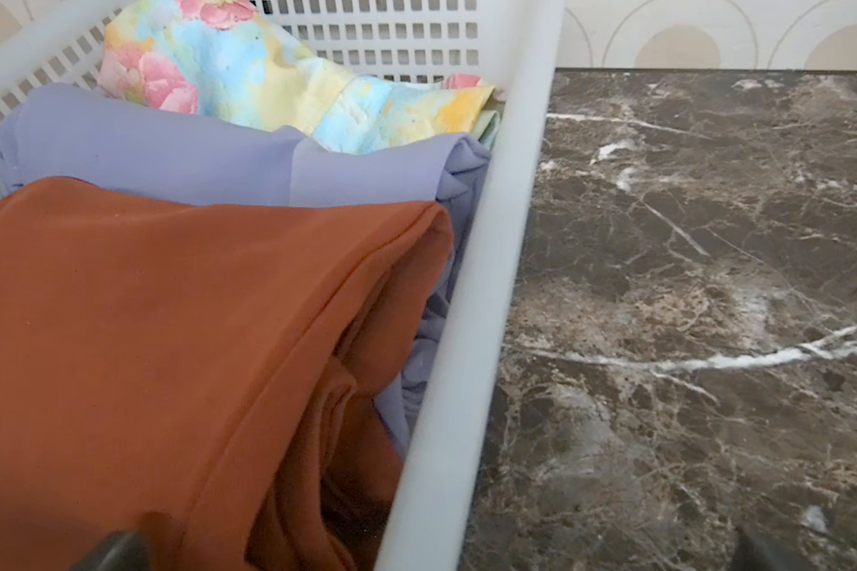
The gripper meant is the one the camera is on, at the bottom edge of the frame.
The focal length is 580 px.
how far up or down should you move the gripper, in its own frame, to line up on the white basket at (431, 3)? up 4.8 centimeters
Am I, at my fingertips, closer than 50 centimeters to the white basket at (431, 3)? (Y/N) Y
